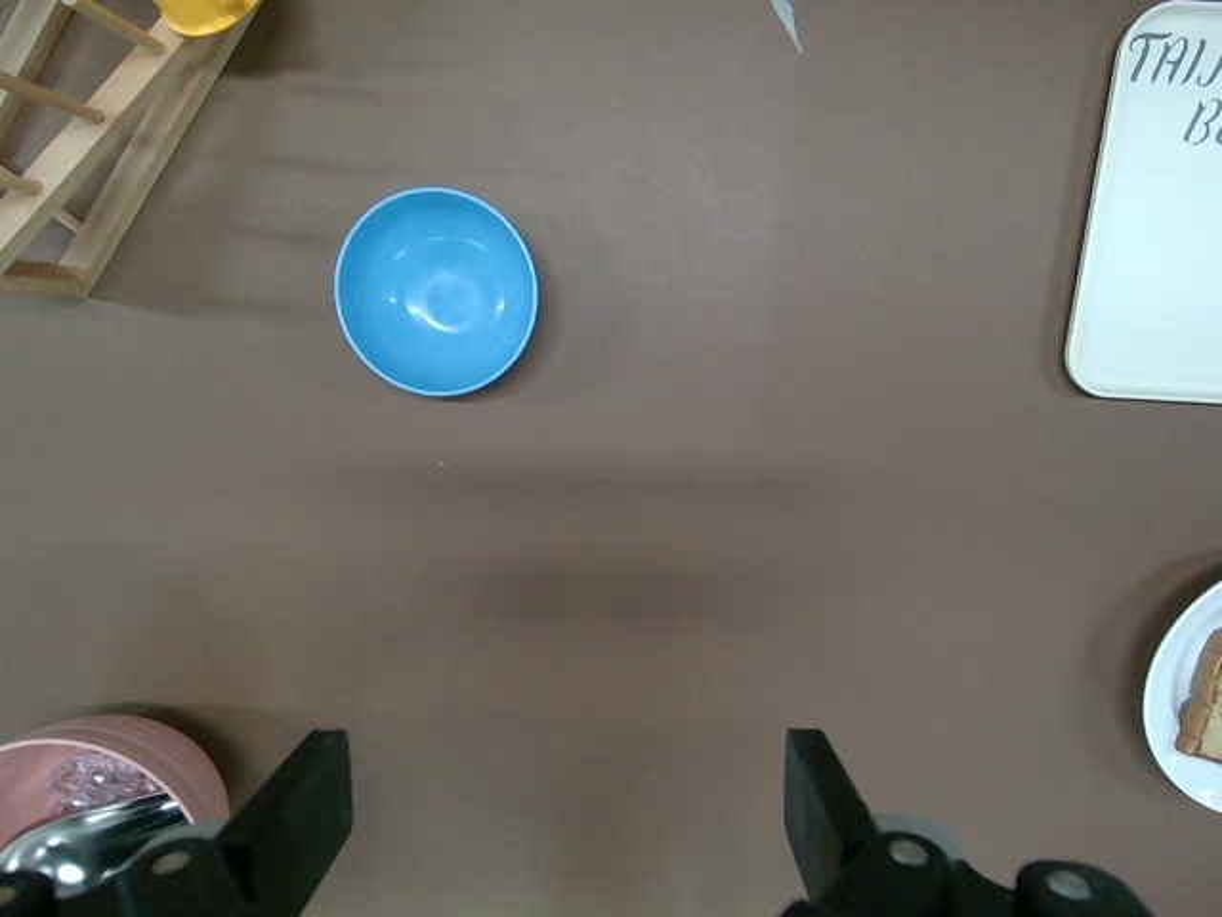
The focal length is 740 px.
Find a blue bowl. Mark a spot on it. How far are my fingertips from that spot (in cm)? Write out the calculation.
Where the fingertips would meet: at (570, 746), depth ≈ 16.4 cm
Blue bowl: at (436, 291), depth ≈ 52.6 cm
Ahead = object depth − fingertip depth = 52.6 − 16.4 = 36.2 cm
Right of the fingertips ≈ -11.9 cm
Down from the fingertips ≈ -18.7 cm
Straight-line distance = √(ahead² + right² + down²) = √(36.2² + (-11.9)² + (-18.7)²) = 42.4 cm
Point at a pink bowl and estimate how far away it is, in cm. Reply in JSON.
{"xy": [107, 774], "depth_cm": 58.5}
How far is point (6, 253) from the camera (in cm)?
44.6
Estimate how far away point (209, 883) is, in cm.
9.9
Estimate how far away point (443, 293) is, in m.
0.527
